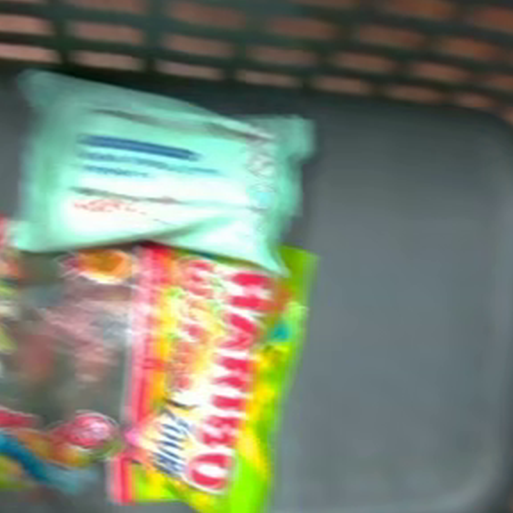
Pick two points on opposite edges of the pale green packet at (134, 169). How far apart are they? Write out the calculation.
True size ≈ 12.0 cm
Endpoints: (27, 160), (300, 185)
Apparent size = √((300 - 27)² + (185 - 160)²) = 274 px
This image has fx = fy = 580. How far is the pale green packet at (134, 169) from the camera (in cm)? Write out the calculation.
Depth = focal length · true size / apparent size = 580 · 12.0 / 274 = 25.4 cm
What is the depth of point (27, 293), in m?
0.246
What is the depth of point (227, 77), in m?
0.259
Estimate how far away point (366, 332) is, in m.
0.306
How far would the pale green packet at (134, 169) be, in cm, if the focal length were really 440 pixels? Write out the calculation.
Depth = focal length · true size / apparent size = 440 · 12.0 / 274 = 19.3 cm
